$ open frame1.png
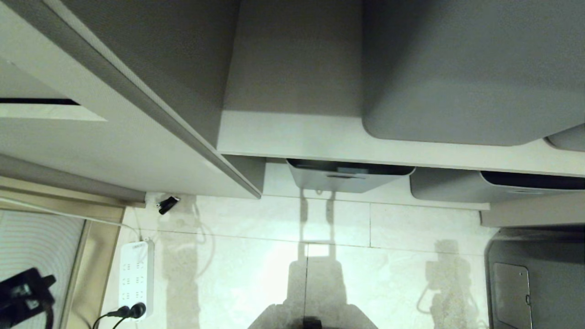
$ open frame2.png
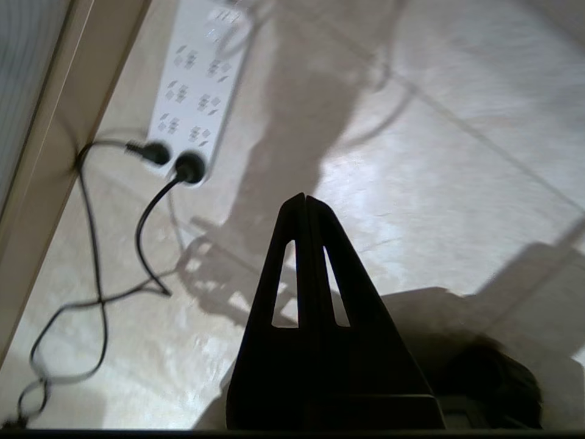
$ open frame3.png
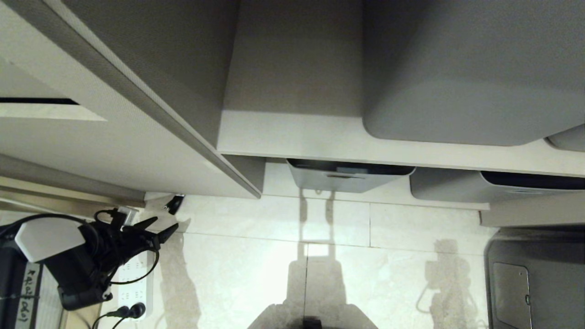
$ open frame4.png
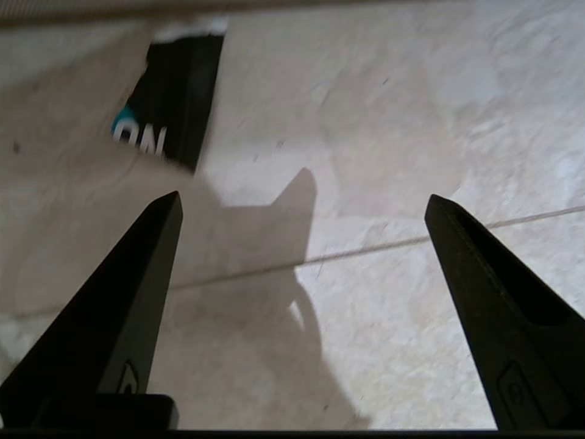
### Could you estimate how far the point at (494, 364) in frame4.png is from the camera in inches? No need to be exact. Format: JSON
{"estimate_in": 3}

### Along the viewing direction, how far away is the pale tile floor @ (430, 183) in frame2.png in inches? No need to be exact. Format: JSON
{"estimate_in": 20}

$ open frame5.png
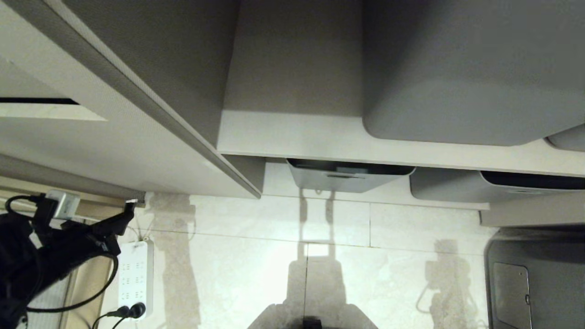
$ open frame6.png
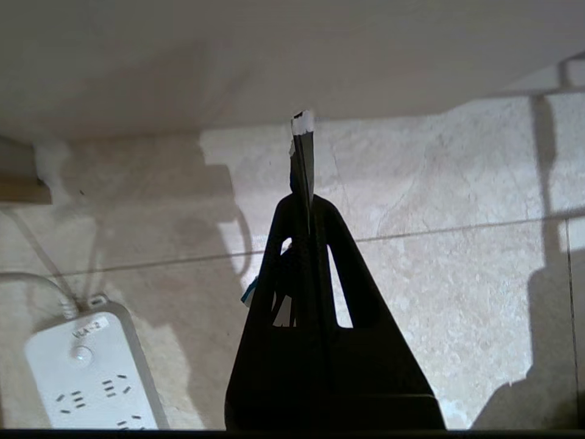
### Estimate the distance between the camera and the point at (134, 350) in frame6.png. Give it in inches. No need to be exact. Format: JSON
{"estimate_in": 14}

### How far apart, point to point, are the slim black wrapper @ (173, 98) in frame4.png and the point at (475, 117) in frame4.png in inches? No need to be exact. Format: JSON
{"estimate_in": 6}

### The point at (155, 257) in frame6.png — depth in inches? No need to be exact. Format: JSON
{"estimate_in": 15}

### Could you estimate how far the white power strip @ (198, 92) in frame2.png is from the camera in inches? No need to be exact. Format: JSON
{"estimate_in": 18}

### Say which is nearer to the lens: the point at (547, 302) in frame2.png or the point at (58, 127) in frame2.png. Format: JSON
{"estimate": "point at (58, 127) in frame2.png"}

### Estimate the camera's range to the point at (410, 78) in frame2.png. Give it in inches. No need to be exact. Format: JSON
{"estimate_in": 19}

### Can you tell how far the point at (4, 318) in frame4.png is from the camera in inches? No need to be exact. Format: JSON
{"estimate_in": 6}

